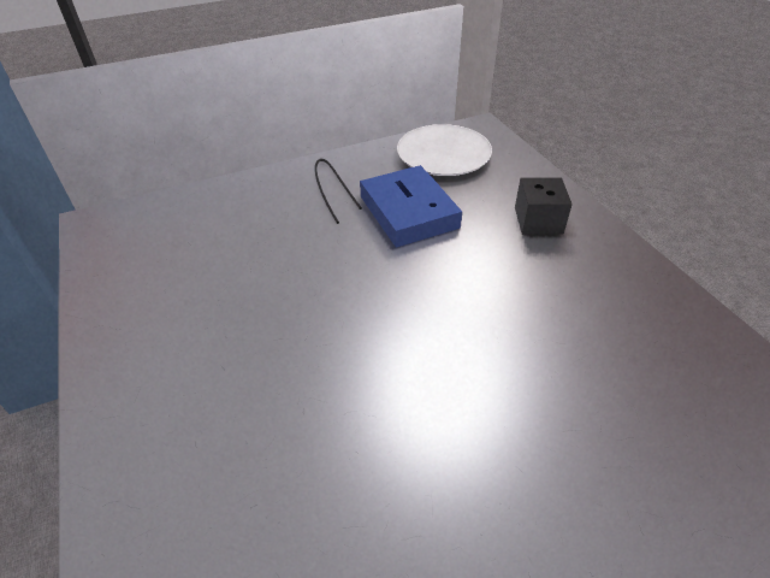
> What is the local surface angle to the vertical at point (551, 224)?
approximately 0°
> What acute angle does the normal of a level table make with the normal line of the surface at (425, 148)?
approximately 0°
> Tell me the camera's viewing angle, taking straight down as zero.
approximately 45°
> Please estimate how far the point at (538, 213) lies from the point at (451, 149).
approximately 350 millimetres
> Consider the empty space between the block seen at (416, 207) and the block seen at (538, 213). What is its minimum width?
approximately 120 millimetres
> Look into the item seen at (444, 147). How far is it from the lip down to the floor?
approximately 20 millimetres
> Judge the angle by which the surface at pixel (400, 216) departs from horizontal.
approximately 0°
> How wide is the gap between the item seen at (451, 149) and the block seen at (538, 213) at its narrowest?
approximately 134 millimetres
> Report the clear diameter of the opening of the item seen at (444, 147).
approximately 220 millimetres
